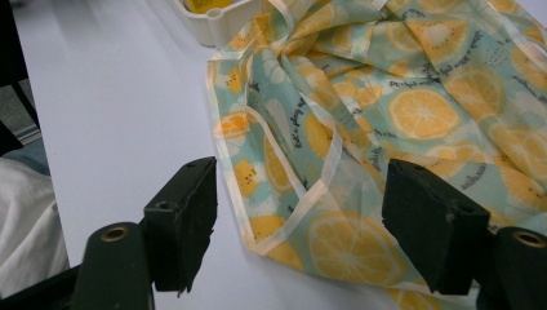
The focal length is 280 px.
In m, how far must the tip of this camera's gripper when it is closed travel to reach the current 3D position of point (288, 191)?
0.064

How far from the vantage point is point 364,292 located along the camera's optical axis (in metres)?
0.156

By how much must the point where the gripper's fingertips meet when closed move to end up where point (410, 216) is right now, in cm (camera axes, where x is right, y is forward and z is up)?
(3.3, -2.8, -1.2)

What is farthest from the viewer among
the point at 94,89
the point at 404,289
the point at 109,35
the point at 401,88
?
the point at 109,35

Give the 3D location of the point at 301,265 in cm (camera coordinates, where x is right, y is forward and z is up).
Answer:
(1.6, 16.0, -6.3)

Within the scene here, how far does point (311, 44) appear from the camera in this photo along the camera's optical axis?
238 millimetres

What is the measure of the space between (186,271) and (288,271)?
0.352 feet

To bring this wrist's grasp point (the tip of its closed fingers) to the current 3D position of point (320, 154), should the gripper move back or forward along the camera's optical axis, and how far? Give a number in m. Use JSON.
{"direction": "forward", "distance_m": 0.035}

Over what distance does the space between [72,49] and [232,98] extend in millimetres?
219

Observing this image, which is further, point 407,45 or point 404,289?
point 407,45

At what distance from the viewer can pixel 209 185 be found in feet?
0.294

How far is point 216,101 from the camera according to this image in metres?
0.236

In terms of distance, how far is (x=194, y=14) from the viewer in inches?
10.15

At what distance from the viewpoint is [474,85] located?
214 mm

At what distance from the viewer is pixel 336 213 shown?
13.6 centimetres

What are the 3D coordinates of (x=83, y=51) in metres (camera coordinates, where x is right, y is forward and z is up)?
(-0.214, 0.314, 0.117)

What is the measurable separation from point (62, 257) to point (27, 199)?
0.073 metres

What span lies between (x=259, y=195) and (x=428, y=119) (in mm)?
142

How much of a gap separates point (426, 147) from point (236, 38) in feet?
0.602

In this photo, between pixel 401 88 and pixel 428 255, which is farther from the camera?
pixel 401 88

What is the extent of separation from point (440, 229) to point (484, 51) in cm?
20.7

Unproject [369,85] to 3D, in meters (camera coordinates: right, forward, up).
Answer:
(0.083, 0.239, 0.059)

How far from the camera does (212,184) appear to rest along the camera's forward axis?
3.64 inches

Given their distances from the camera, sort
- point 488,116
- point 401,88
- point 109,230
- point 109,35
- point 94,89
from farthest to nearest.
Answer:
point 109,35 → point 94,89 → point 401,88 → point 488,116 → point 109,230

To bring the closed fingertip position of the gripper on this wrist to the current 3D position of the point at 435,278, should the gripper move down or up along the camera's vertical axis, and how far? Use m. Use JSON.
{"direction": "down", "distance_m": 0.026}

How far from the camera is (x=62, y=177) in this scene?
0.223 m

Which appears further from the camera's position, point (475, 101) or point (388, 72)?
point (388, 72)
